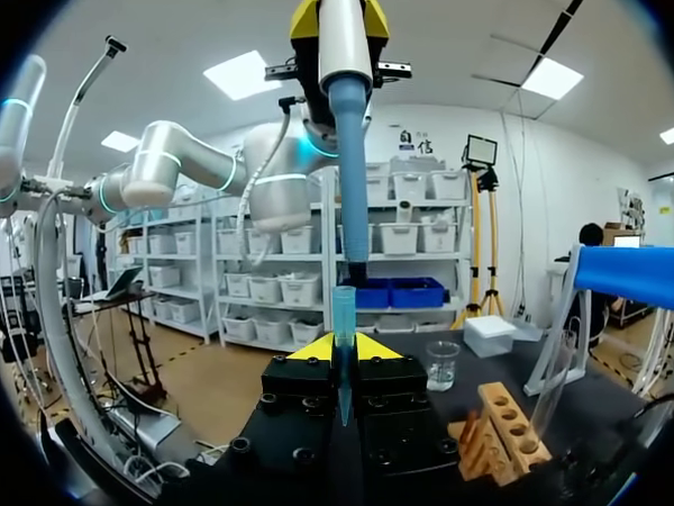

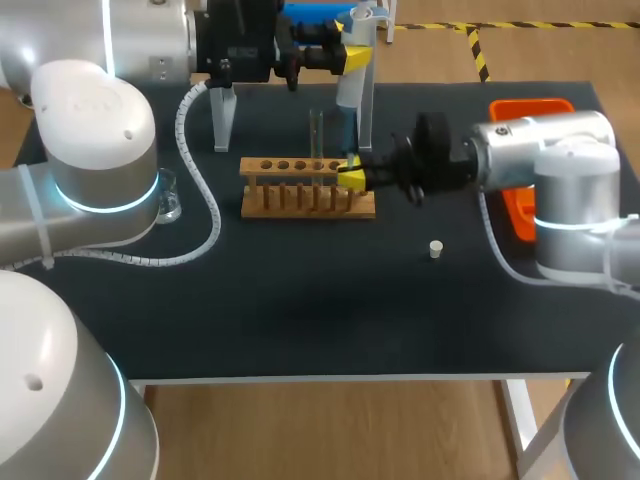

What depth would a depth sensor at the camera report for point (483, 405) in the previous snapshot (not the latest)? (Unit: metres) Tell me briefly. It's 0.28 m away.
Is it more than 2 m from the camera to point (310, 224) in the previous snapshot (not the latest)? yes
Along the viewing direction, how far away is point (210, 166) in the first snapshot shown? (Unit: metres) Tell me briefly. Maybe 0.51 m.
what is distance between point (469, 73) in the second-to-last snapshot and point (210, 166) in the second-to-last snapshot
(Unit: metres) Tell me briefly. I'd say 2.36 m.
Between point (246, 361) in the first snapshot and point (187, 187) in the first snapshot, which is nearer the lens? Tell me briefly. Point (246, 361) in the first snapshot is in front.
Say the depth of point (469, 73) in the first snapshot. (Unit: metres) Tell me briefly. It's 1.50 m away.
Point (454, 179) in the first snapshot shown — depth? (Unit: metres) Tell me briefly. It's roughly 1.66 m from the lens.
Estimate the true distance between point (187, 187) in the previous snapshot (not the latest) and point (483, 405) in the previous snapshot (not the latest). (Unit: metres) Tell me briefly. Around 3.05 m, point to point.
